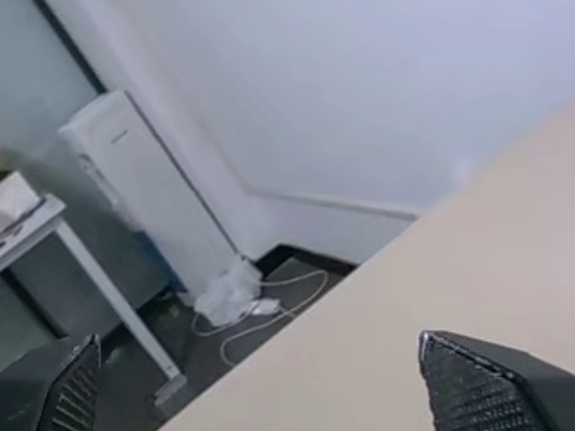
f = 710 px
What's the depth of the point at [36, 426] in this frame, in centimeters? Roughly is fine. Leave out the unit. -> 7
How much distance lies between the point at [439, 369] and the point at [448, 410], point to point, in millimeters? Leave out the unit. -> 6
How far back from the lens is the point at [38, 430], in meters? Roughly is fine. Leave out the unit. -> 0.07
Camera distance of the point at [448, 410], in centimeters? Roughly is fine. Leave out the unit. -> 10
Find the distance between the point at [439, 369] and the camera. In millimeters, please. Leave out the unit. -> 102
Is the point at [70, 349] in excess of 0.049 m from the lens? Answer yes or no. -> Yes
